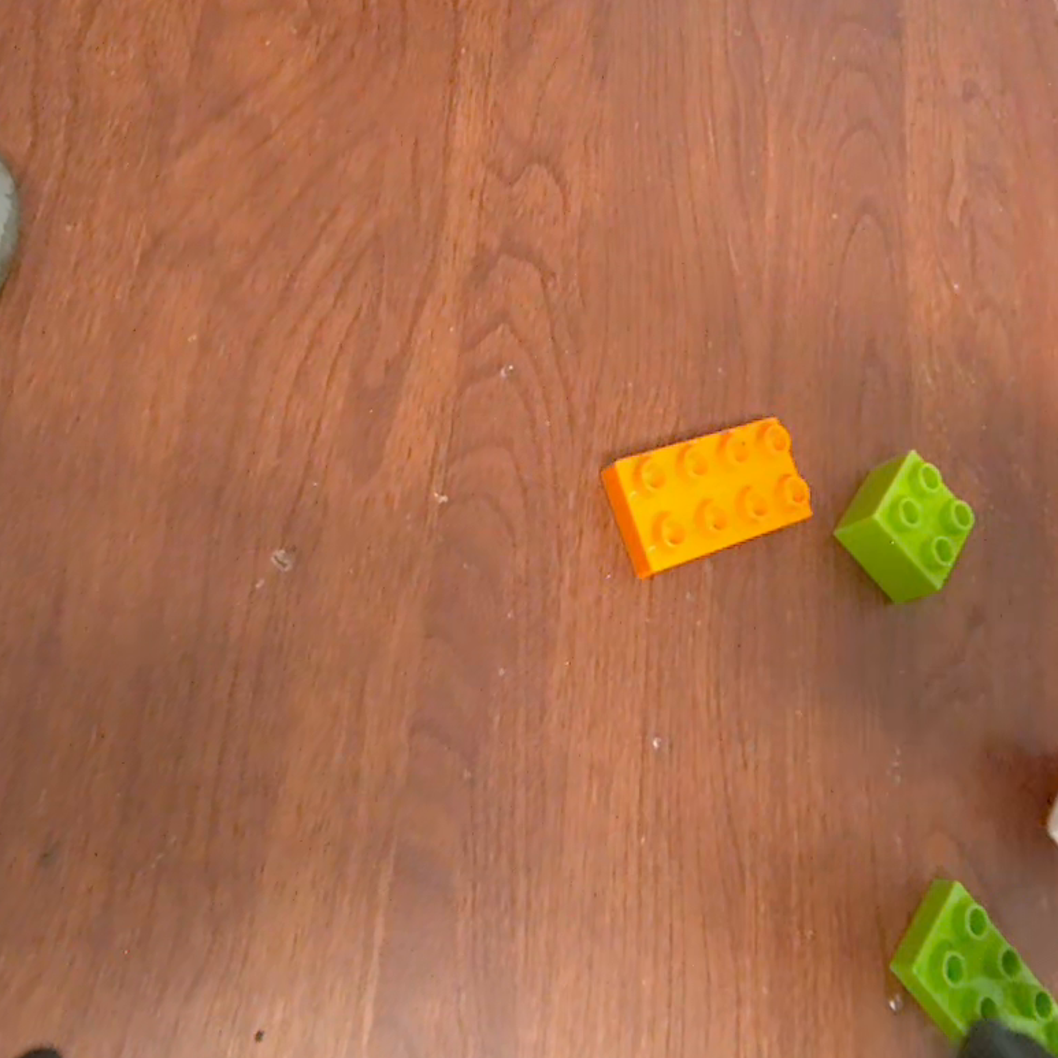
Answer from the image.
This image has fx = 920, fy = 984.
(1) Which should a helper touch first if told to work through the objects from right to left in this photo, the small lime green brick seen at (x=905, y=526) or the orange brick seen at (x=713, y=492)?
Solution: The small lime green brick
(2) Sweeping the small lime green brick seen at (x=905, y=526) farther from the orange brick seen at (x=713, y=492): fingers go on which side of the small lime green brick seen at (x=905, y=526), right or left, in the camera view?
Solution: Left
